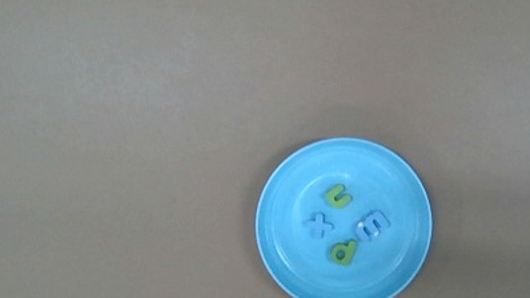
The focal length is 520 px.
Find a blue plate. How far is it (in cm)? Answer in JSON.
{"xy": [281, 218], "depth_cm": 60.1}
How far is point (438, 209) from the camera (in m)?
0.61
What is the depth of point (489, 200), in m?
0.61
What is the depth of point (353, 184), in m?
0.60
